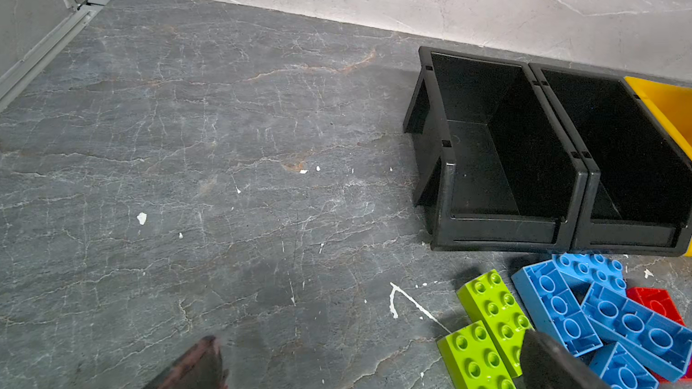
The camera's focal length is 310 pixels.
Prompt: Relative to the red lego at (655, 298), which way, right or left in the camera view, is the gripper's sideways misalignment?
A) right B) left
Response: B

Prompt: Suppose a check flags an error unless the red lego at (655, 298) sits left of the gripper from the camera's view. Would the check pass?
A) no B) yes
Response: A

